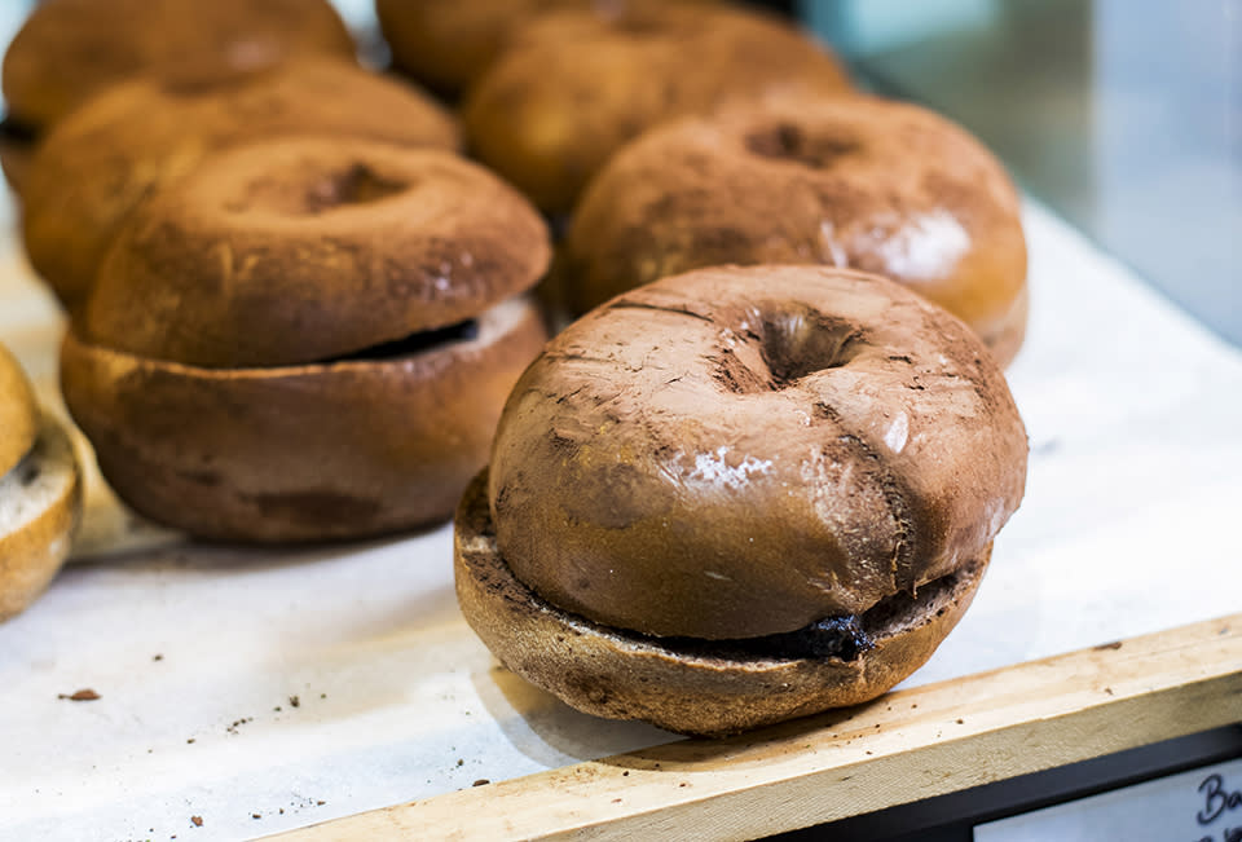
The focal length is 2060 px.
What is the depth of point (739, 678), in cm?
39.0
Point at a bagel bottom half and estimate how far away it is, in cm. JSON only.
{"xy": [687, 662], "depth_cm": 39.0}
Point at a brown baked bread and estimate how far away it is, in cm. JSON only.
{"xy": [740, 496], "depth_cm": 38.2}
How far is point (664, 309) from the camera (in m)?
0.43
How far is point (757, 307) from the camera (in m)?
0.44
